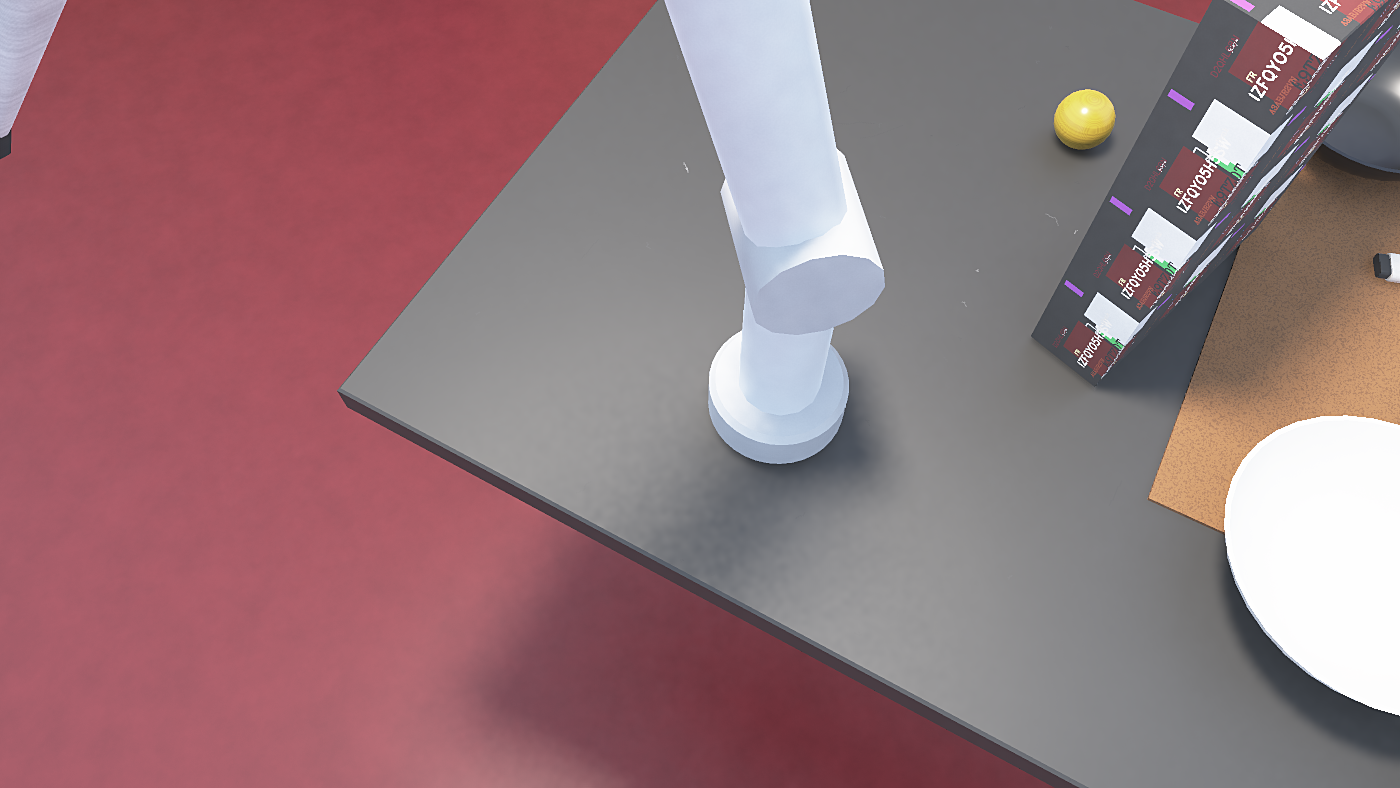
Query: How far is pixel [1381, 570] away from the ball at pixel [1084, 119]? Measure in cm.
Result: Roughly 35.5 centimetres.
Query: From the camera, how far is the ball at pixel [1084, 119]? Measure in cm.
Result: It's roughly 75.7 centimetres from the lens.
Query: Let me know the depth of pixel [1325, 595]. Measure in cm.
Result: I'd say 61.9 centimetres.
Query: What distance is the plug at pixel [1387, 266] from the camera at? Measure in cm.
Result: 72.7 centimetres or so.
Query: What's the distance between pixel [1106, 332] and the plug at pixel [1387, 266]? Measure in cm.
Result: Just about 24.4 centimetres.
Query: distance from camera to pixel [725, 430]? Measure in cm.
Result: It's 65.3 centimetres away.
